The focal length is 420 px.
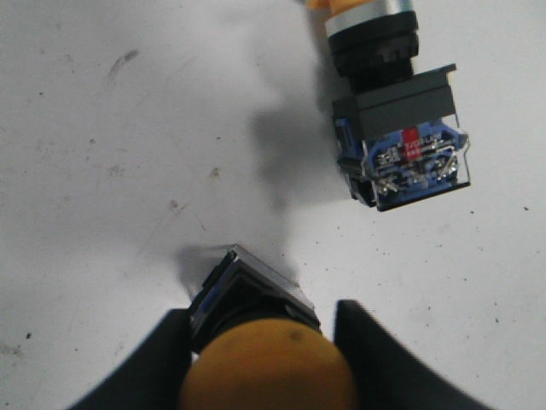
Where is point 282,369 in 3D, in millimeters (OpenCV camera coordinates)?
(2, 33, 76)

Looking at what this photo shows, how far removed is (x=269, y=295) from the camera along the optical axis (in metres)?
0.12

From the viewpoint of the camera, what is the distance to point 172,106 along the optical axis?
0.16 m

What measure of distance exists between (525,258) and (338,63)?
0.12m

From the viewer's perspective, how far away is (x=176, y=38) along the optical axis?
15.8cm

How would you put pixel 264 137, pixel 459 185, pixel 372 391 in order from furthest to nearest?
pixel 264 137
pixel 459 185
pixel 372 391

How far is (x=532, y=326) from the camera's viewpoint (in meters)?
0.19

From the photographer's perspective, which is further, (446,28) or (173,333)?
(446,28)

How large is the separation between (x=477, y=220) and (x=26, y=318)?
0.615 feet

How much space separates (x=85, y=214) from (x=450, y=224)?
0.487ft

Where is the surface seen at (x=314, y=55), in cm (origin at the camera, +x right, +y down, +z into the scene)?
(1.6, -5.1, 16.3)

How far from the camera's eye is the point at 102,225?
0.16 m

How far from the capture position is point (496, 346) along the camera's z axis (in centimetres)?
18.8

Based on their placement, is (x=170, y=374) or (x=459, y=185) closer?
(x=170, y=374)

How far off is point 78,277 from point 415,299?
0.14m

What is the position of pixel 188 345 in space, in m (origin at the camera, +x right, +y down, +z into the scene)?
(-0.019, 0.035, 0.092)

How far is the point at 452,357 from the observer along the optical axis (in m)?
0.19

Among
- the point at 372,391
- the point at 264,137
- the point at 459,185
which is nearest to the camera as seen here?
the point at 372,391

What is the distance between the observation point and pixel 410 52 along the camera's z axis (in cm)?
14.2

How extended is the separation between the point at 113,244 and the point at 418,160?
11.8 centimetres

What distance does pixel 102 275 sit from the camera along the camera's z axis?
0.17m

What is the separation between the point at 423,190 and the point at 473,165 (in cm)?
4.8
